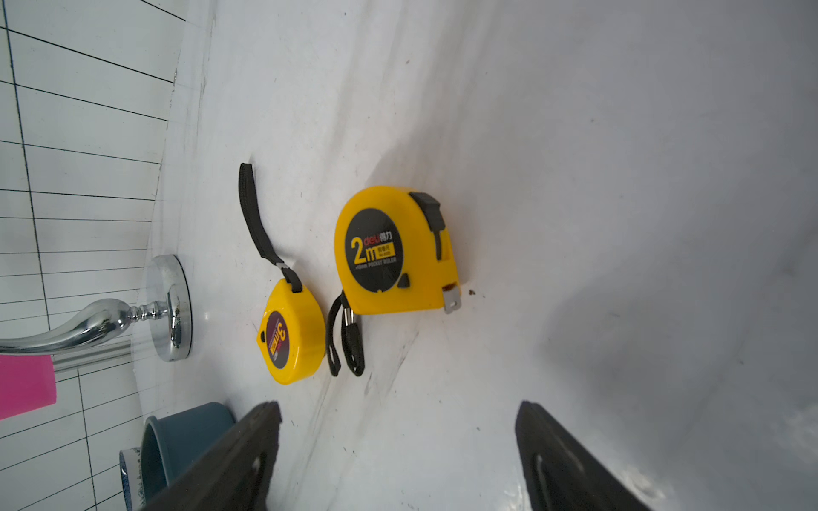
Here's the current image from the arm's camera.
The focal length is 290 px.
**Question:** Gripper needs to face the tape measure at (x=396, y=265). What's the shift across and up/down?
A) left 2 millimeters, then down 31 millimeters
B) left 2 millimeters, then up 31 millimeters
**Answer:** B

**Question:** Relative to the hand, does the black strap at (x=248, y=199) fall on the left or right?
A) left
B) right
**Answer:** A

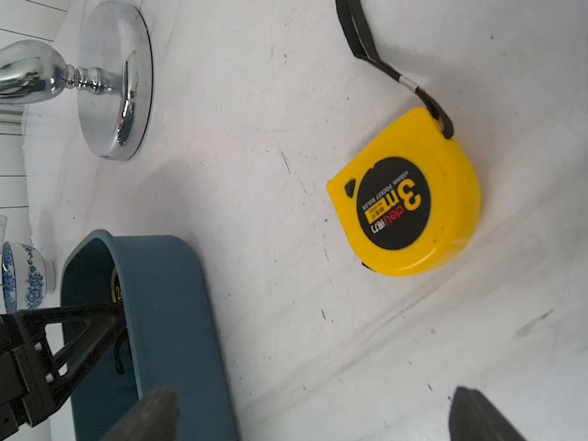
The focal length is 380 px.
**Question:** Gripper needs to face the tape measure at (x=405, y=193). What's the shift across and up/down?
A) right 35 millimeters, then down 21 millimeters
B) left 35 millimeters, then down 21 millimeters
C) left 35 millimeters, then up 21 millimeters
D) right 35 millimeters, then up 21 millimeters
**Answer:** D

